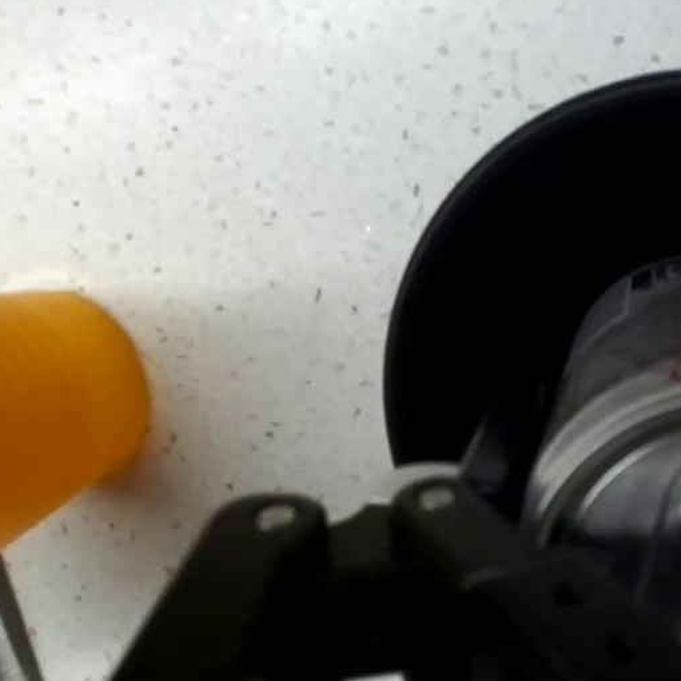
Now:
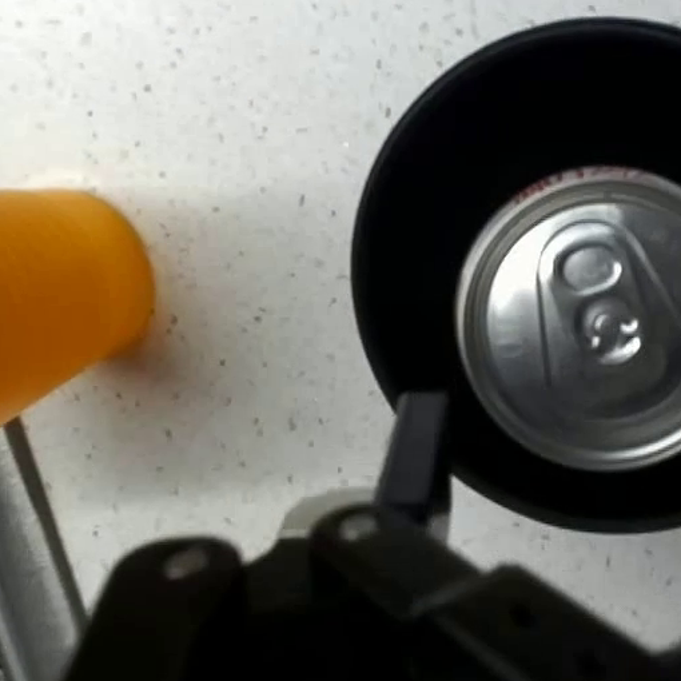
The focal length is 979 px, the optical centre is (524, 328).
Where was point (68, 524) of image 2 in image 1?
[55, 676]
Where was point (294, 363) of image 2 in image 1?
[313, 486]
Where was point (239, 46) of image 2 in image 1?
[244, 120]
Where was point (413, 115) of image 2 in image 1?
[449, 192]
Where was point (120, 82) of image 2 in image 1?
[110, 166]
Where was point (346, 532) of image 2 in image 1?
on the gripper
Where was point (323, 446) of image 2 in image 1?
hidden
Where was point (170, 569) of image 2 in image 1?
on the gripper
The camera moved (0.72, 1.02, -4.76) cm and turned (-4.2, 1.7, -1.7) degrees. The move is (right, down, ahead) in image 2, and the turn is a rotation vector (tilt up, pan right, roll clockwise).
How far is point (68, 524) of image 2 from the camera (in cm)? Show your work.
In image 1: (55, 676)
Lens distortion: small
With the camera's turn undone = (55, 676) rotated by (4.2, -1.7, 1.7) degrees = (21, 587)
Parallax in y = 587 - 524 = 63 px
Pixels from centre = 587 - 328 = 259 px
Depth = (focal length · move down - pixels from centre · move ahead) / parallax = (979 · 1.02 - 259 · (-4.76)) / 63 = (998.58 - (-1232.84)) / 63 = 2231.42 / 63 = 35.4 cm
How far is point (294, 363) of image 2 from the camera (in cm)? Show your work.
In image 1: (313, 486)
Lens distortion: small
With the camera's turn undone = (313, 486) rotated by (4.2, -1.7, 1.7) degrees = (281, 407)
Parallax in y = 407 - 363 = 44 px
Pixels from centre = 407 - 328 = 79 px
Depth = (focal length · move down - pixels from centre · move ahead) / parallax = (979 · 1.02 - 79 · (-4.76)) / 44 = (998.58 - (-376.04)) / 44 = 1374.62 / 44 = 31.2 cm
